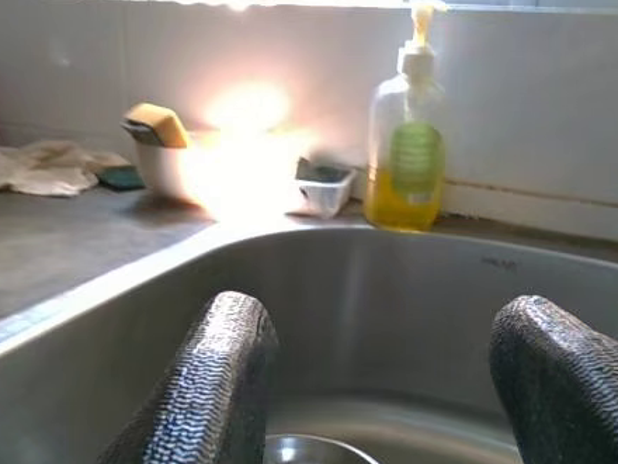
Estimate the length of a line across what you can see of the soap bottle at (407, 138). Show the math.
Real span ≈ 19.2 cm
Opposite edges: (401, 228), (417, 0)
Span in the image = √((417 − 401)² + (228 − 0)²) = 229 px
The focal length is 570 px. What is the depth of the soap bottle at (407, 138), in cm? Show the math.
Distance = focal length × real span / span in the image = 570 × 19.2 / 229 = 47.8 cm
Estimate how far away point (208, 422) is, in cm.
6.3
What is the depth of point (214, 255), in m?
0.444
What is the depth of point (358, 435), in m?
0.525
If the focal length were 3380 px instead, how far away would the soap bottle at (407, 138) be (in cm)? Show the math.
Distance = focal length × real span / span in the image = 3380 × 19.2 / 229 = 283.4 cm
